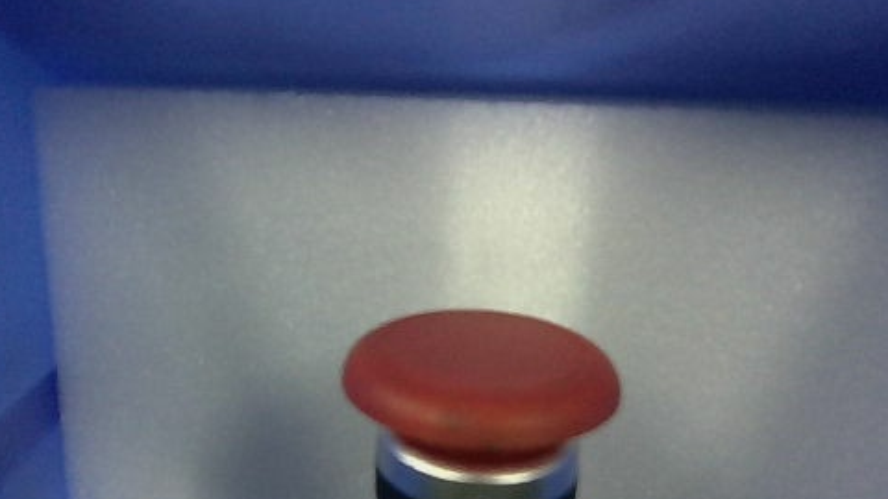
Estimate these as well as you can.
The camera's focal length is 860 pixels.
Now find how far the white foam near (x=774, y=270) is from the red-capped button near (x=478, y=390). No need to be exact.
~7 centimetres
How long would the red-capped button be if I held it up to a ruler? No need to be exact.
~4 centimetres
